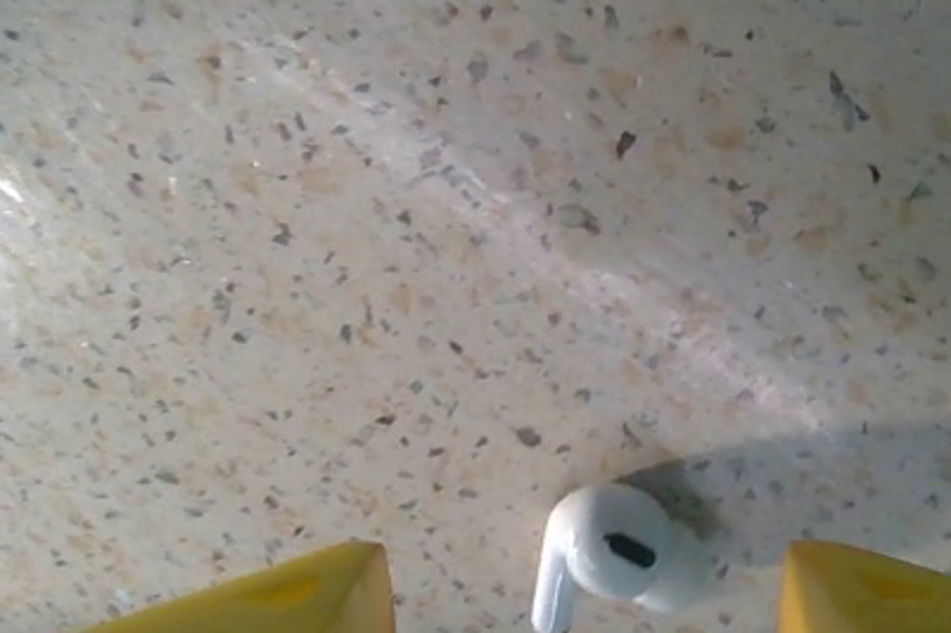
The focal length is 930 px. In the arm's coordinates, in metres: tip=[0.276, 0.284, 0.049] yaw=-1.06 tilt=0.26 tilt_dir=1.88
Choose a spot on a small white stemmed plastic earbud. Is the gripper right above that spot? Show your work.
Small white stemmed plastic earbud: pixel (610, 544)
Going straight down, the gripper lands at: (653, 389)
Gap right in the image: about -0.004 m
Gap up in the image: about -0.022 m
Image right, in the arm's axes = (cos(yaw), sin(yaw)) = (cos(-1.06), sin(-1.06)) = (0.489, -0.872)
Image up, in the arm's axes = (-sin(yaw), cos(yaw)) = (0.872, 0.489)
Move = gap right * image right + gap up * image up = -0.004 * (0.489, -0.872) + (-0.022) * (0.872, 0.489) = (-0.021, -0.007) m
Target = tip + move = (0.276, 0.284) + (-0.021, -0.007) = (0.255, 0.277) m
Length of the move = sqrt((-0.021)^2 + (-0.007)^2) = 0.022 m
Lined up (within 0.02 m)? 0.022 >= 0.02, so no
